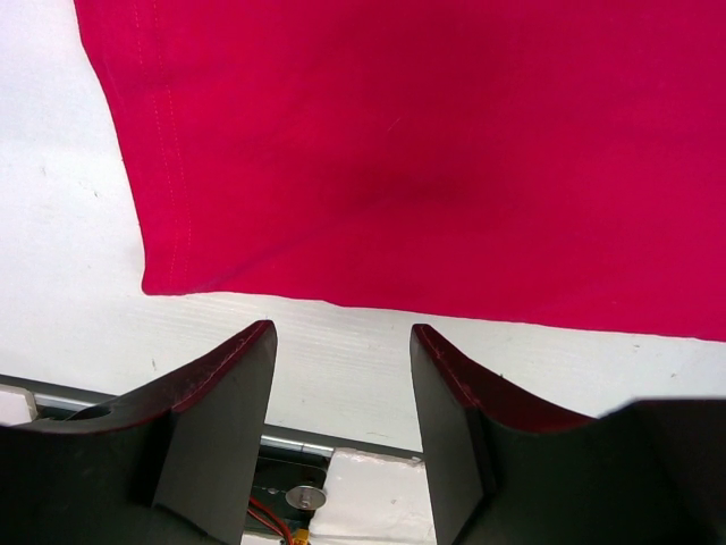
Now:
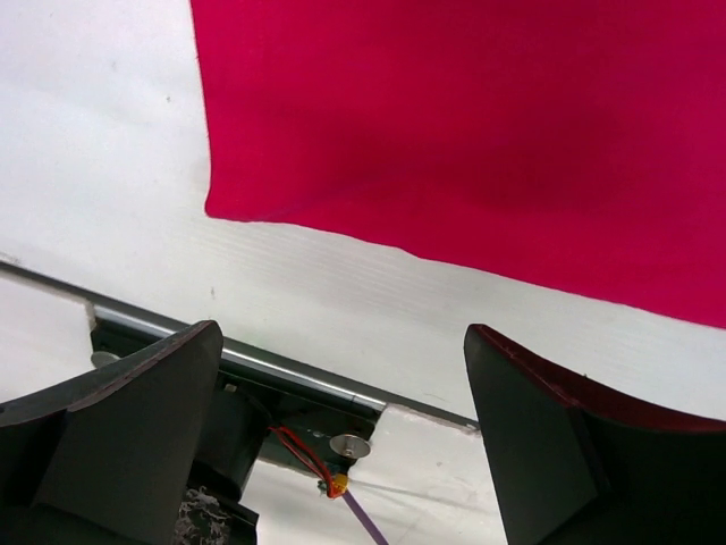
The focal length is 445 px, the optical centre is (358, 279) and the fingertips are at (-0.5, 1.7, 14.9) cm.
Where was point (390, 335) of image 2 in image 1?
[326, 381]
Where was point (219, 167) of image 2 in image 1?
[152, 246]
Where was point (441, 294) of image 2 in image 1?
[364, 337]
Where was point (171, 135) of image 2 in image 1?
[102, 225]
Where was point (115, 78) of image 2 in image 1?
[44, 181]
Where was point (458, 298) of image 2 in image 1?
[378, 338]
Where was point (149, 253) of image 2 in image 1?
[87, 335]
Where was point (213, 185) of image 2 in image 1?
[148, 263]
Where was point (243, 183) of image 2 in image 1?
[173, 259]
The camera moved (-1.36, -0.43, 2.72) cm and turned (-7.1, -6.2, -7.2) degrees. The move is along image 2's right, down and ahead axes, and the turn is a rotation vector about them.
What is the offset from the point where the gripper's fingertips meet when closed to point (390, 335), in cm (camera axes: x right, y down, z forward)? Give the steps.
In image 1: (326, 381)
Lens distortion: small
Without the rotation = (326, 381) rotated by (7.1, 6.2, 7.2) degrees = (365, 322)
Shift in x = 365 - 390 = -25 px
Pixels from centre = 365 - 358 = 7 px
Depth = (focal length * move right - pixels from centre * move ahead) / shift = (445 * (-1.36) - 7 * 2.72) / (-25) = (-605.2 - 19.04) / (-25) = -624.24 / (-25) = 25.0 cm
Right of the camera = (x - centre x) * depth / focal length = (390 - 358) * 25.0 / 445 = 1.8 cm
Down from the camera = (y - centre y) * depth / focal length = (335 - 279) * 25.0 / 445 = 3.1 cm
Offset = (right, down, depth) - fingertips = (1.8, 3.1, 25.0) - (-0.5, 1.7, 14.9) = (2.3, 1.4, 10.1) cm
Between the fingers? no
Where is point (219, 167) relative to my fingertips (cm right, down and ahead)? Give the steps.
In image 1: (152, 246)
Lens distortion: small
Without the rotation = (152, 246) rotated by (7.1, 6.2, 7.2) degrees = (213, 170)
Shift in x = 213 - 219 = -6 px, too small to triangulate
Depth by eye ≈ 19.9 cm
Right of the camera = (x - centre x) * depth / focal length = (219 - 358) * 19.9 / 445 = -6.2 cm
Down from the camera = (y - centre y) * depth / focal length = (167 - 279) * 19.9 / 445 = -5.0 cm
Offset = (right, down, depth) - fingertips = (-6.2, -5.0, 19.9) - (-0.5, 1.7, 14.9) = (-5.7, -6.7, 5.0) cm
Between the fingers? no
